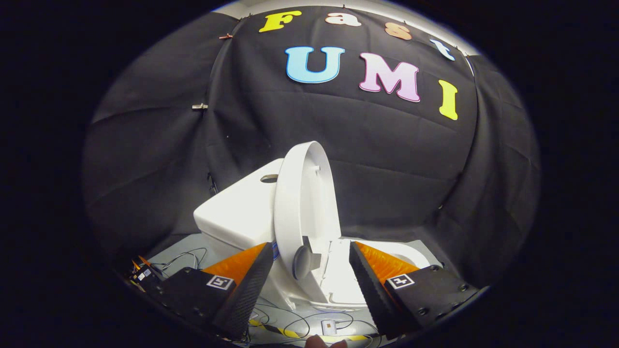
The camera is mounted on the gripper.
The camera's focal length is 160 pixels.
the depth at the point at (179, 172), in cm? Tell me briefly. From the lens, the point at (179, 172) is about 73 cm away.
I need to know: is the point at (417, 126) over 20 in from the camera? Yep.
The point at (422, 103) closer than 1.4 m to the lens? Yep.
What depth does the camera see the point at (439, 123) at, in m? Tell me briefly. Looking through the camera, the point at (439, 123) is about 0.62 m away.
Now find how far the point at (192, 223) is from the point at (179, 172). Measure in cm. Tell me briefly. The point at (179, 172) and the point at (192, 223) are 41 cm apart.
